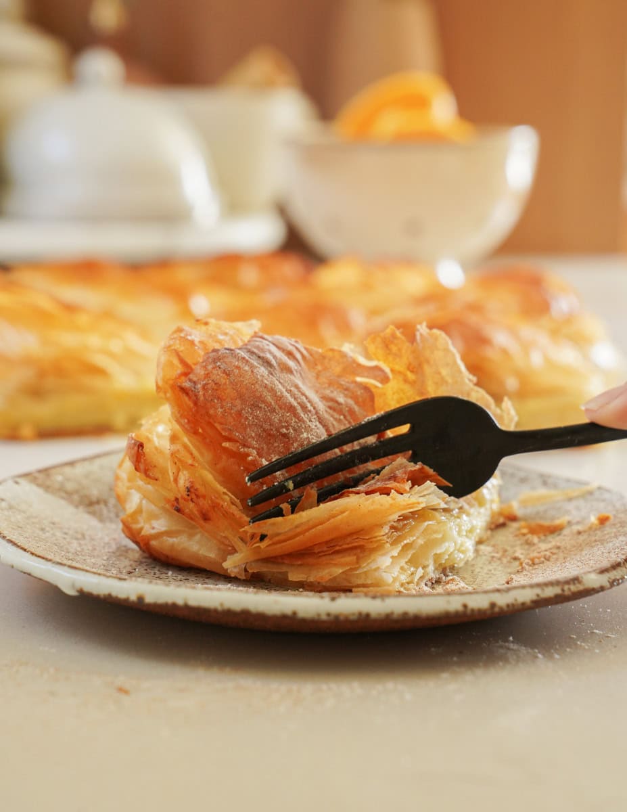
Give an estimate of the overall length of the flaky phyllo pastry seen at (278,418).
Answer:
3.8 in
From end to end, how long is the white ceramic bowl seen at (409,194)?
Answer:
5.1 in
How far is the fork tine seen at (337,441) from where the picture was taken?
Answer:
18.5 in
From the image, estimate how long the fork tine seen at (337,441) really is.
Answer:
1.8 in
